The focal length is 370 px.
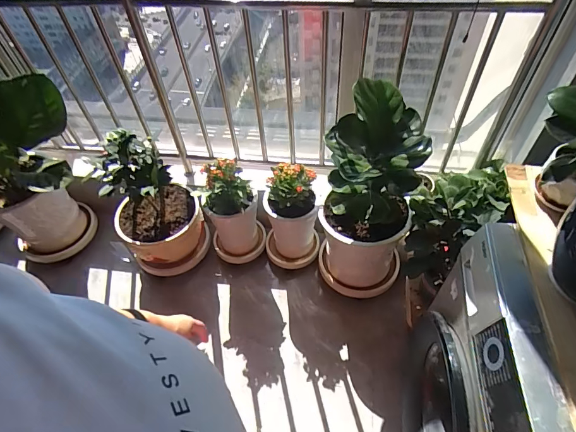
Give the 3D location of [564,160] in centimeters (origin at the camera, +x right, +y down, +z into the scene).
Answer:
(50.9, -10.3, 67.0)

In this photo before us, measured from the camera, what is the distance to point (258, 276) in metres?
1.697

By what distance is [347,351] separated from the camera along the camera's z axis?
1434 mm

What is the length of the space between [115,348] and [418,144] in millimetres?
948

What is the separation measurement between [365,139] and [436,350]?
648 mm

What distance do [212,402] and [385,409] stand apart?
1.238 meters

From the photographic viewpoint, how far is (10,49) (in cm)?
152.4

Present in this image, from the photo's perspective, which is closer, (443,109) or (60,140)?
(443,109)

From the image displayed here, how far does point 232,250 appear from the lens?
1702 mm

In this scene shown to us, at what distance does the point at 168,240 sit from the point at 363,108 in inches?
36.30

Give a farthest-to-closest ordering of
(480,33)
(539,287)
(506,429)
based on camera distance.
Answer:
(480,33), (539,287), (506,429)

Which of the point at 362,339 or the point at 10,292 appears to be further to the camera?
the point at 362,339

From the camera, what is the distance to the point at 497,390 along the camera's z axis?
24.30 inches

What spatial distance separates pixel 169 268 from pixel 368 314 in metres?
0.897

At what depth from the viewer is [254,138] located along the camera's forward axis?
5.699 ft

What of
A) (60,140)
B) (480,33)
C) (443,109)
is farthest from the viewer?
(60,140)

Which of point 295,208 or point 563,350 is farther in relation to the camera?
point 295,208

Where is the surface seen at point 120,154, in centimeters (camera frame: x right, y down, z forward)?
(-57.5, -21.2, 126.5)

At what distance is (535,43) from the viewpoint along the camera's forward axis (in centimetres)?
102.5

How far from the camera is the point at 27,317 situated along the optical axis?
0.700ft

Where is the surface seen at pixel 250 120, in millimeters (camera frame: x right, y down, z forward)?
(-191, -485, 1873)

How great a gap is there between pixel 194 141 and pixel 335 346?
1158mm

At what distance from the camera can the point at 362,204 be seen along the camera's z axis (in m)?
1.262
